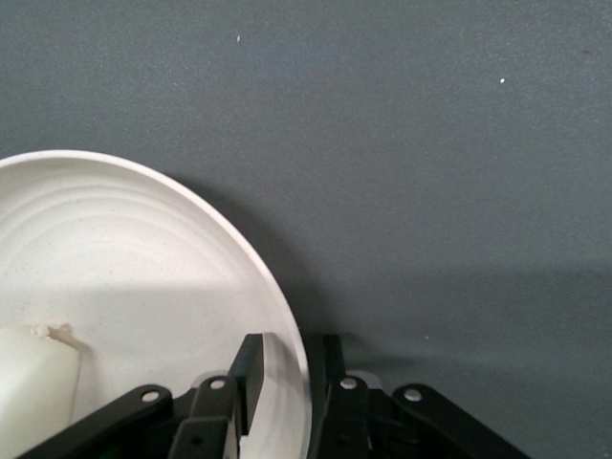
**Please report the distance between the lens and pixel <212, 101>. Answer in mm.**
Around 162mm.

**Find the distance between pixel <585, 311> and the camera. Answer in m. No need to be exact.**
Close to 0.15m.

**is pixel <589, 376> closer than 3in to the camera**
no

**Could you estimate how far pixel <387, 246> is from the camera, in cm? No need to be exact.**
Pixel <387, 246> sits about 16cm away.

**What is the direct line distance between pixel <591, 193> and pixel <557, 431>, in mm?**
I'd say 104mm.

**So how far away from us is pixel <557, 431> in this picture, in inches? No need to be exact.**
It's roughly 6in from the lens.

